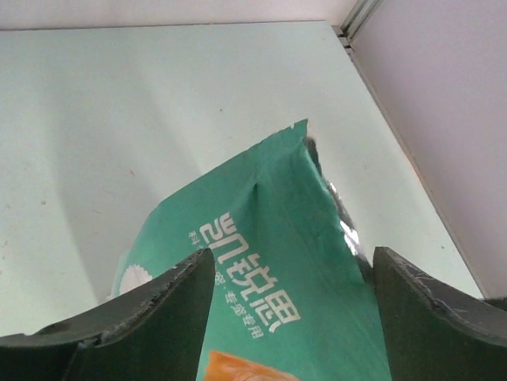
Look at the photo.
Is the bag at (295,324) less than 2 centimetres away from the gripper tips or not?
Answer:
no
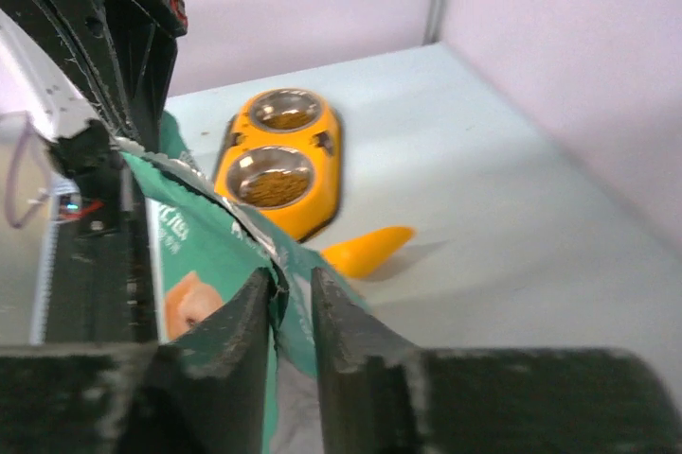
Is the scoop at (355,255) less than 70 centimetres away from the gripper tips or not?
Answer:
yes
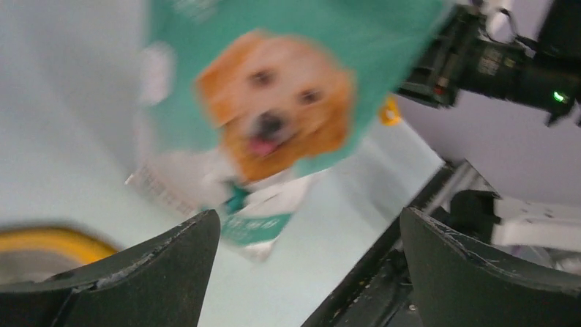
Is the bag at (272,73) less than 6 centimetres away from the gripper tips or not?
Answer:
no
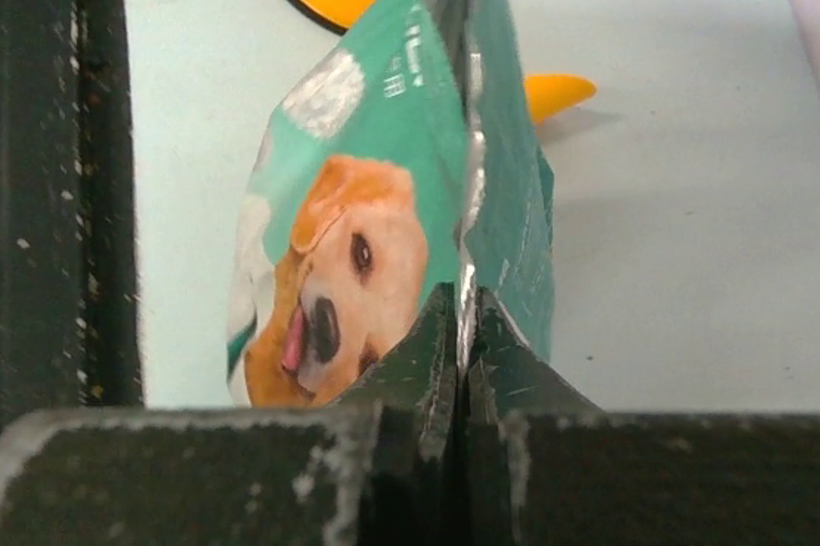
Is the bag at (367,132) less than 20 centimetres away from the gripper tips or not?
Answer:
yes
